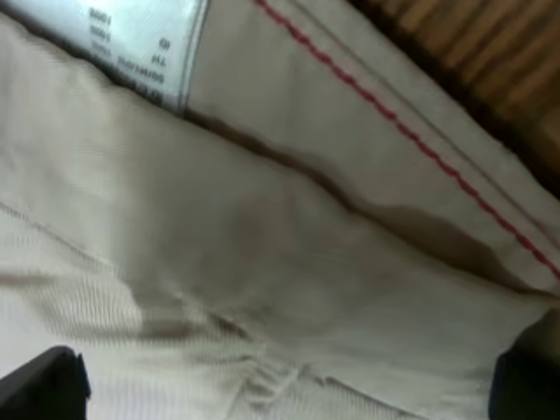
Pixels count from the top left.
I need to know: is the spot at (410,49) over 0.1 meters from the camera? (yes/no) no
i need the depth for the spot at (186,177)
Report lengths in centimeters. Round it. around 10 centimeters
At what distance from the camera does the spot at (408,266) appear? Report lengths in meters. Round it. around 0.09 meters
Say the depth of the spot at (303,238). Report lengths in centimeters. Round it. around 10 centimeters
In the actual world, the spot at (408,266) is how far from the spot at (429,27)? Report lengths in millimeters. around 40 millimeters
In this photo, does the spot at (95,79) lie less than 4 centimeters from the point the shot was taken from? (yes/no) no
